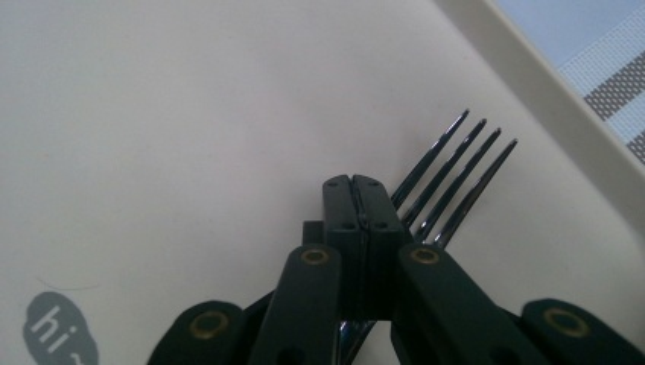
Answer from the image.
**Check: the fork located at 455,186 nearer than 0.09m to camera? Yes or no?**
no

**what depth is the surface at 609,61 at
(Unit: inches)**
Roughly 5.1in from the viewpoint.

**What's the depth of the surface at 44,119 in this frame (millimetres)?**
Its depth is about 122mm.

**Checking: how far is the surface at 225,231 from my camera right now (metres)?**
I'd say 0.115m.

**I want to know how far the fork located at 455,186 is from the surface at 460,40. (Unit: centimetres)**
5.8cm or so.

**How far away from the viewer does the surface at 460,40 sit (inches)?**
The camera is 5.0in from the surface at 460,40.

